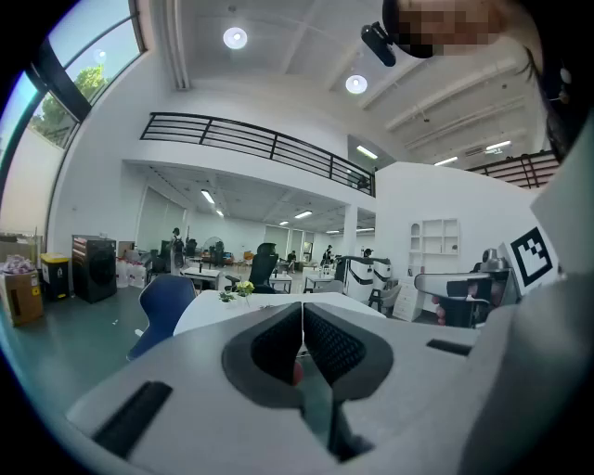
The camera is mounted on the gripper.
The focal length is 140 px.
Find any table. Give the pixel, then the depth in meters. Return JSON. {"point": [210, 314], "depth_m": 0.58}
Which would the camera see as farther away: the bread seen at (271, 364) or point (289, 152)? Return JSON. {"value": null}
